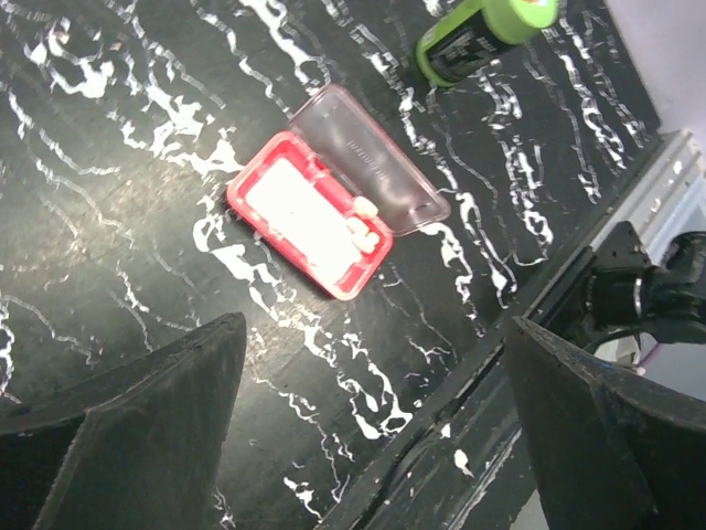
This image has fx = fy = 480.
depth to the spot at (574, 497) (inches): 4
estimated depth of the spot at (2, 176) (inches): 11
estimated depth of the spot at (480, 444) (inches): 16
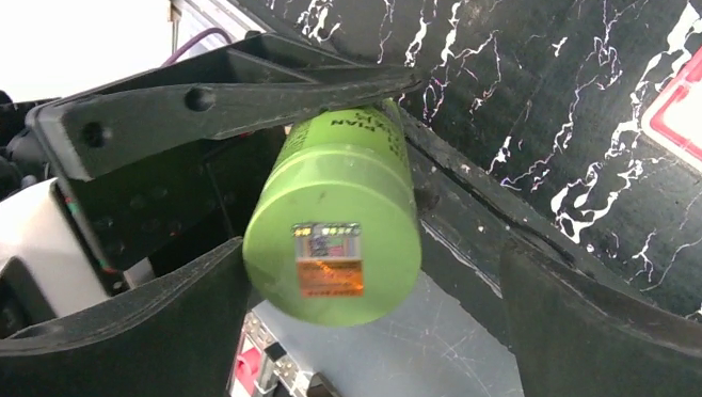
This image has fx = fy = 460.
depth to the spot at (15, 14) (inches): 24
estimated depth of the spot at (452, 305) (inches): 20
estimated depth of the spot at (146, 261) (inches): 7
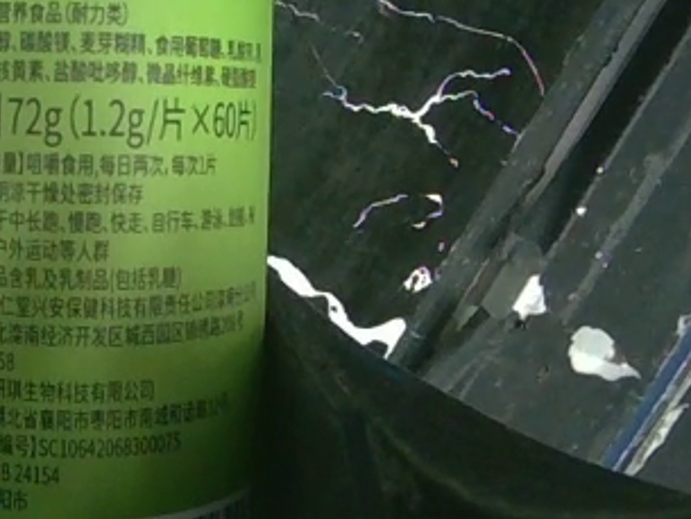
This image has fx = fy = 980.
depth to the spot at (406, 118) (inches): 8
estimated depth of the spot at (293, 388) (inches): 4
estimated depth of the spot at (592, 286) (inches): 11
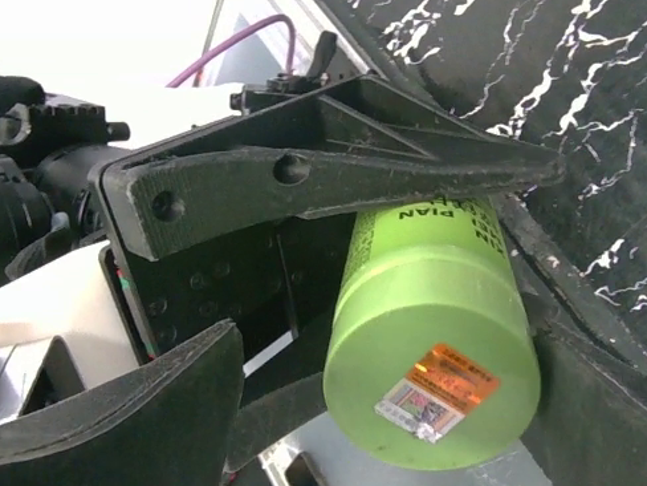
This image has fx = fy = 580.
depth to the spot at (110, 129) (inches): 11
estimated depth of the spot at (80, 222) (inches): 9
estimated depth of the spot at (298, 221) (inches): 8
